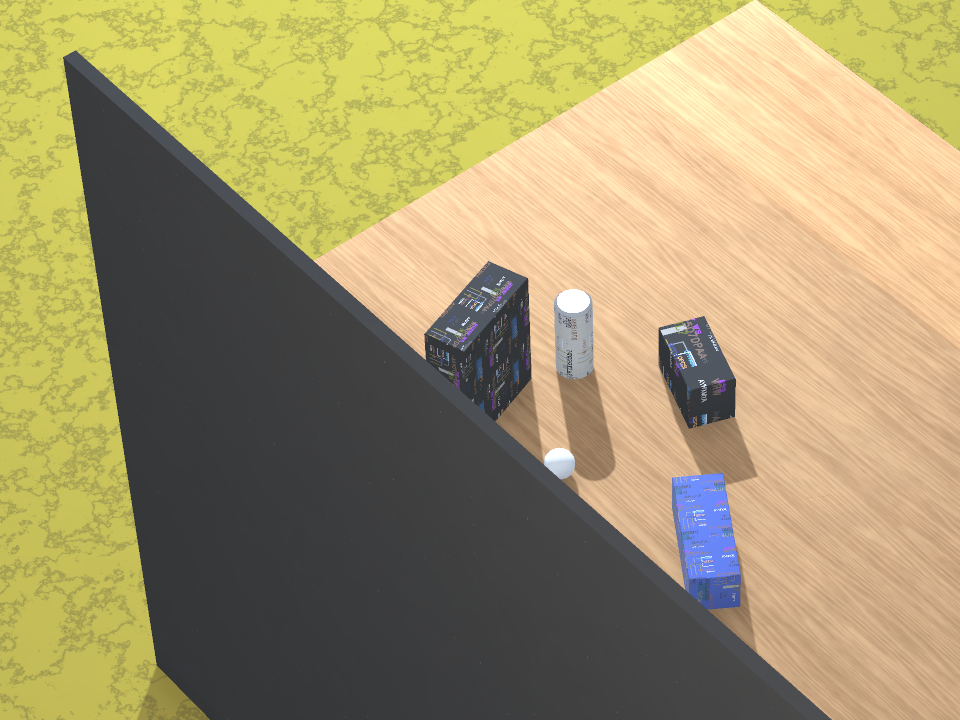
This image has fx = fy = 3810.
* **line length pixel 649,150 to the box at 696,372:** 1.7 ft.
* **the can at 574,334 observed depth:** 17.2 ft.
* **camera range to the ball at 560,462:** 16.9 ft.
* **depth to pixel 740,258:** 17.9 ft.
* **the box at 696,372 depth estimate:** 17.1 ft.
* **pixel 649,150 distance to camera:** 18.4 ft.
* **distance between the can at 574,334 and the ball at 560,462:** 0.6 ft.
